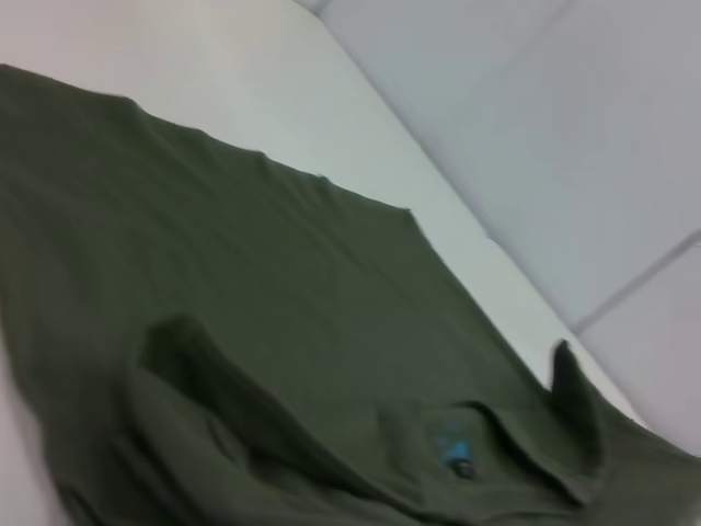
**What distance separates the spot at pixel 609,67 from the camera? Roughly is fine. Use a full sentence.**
From where the picture was taken, the spot at pixel 609,67 is about 95 centimeters away.

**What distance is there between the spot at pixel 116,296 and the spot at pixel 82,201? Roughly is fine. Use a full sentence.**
Between the spot at pixel 116,296 and the spot at pixel 82,201, the distance is 7 centimeters.

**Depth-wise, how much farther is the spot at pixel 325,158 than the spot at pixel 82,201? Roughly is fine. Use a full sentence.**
Behind the spot at pixel 82,201, at a greater camera distance, sits the spot at pixel 325,158, by 36 centimeters.

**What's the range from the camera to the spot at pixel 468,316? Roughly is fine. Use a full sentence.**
The spot at pixel 468,316 appears at a camera distance of 63 centimeters.

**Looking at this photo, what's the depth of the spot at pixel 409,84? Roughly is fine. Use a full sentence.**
Seen from the camera, the spot at pixel 409,84 lies at a depth of 114 centimeters.

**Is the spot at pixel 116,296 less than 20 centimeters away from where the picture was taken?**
No

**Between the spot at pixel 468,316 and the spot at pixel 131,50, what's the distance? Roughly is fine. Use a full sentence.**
The spot at pixel 468,316 and the spot at pixel 131,50 are 38 centimeters apart.

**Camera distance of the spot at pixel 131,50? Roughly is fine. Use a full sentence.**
Looking through the camera, the spot at pixel 131,50 is about 56 centimeters away.

